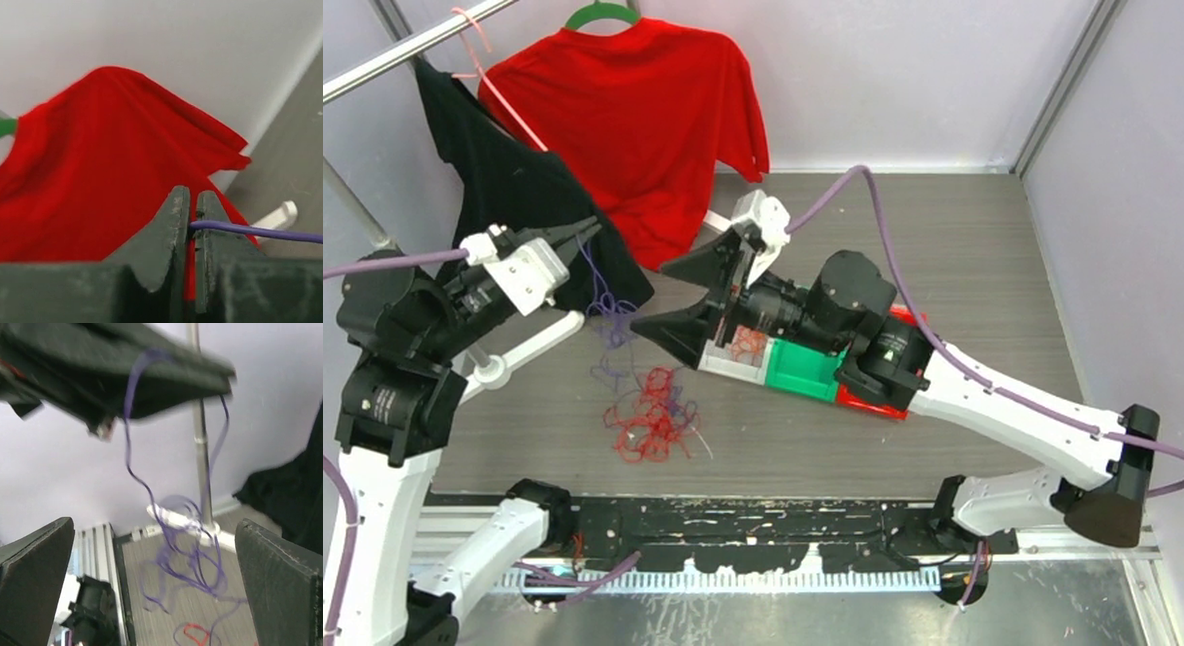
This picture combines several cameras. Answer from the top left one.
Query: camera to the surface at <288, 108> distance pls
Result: about 0.860 m
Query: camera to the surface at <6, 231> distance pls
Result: about 0.506 m
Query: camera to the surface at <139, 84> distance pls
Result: about 0.602 m
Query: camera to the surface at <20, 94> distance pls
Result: about 0.649 m
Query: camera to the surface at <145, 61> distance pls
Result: about 0.738 m
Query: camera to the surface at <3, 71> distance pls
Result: about 0.631 m
